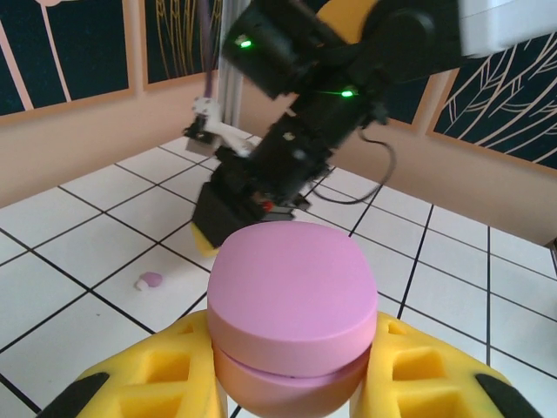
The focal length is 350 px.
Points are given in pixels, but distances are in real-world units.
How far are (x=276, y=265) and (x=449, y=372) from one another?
40 mm

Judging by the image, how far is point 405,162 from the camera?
2.301 ft

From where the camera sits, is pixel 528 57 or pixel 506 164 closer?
pixel 528 57

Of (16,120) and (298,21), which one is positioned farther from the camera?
(16,120)

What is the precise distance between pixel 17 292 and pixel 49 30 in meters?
0.322

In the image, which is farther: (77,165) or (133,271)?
(77,165)

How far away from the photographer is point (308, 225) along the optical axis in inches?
3.83

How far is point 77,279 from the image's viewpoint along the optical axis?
1.225 ft

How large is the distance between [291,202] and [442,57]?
15.6 cm

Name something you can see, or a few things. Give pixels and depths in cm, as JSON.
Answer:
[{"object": "charging case", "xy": [291, 300], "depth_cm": 7.0}]

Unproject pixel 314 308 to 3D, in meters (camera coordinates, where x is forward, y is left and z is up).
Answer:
(0.069, -0.008, -0.019)

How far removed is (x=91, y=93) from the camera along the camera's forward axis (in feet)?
1.684

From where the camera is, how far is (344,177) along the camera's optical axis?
677 mm

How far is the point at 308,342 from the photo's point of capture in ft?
0.206

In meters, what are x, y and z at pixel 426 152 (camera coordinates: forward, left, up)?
(0.676, -0.294, 0.115)

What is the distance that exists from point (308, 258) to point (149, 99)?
24.49 inches

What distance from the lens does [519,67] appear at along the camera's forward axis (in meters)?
0.555

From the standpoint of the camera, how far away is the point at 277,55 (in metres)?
0.253
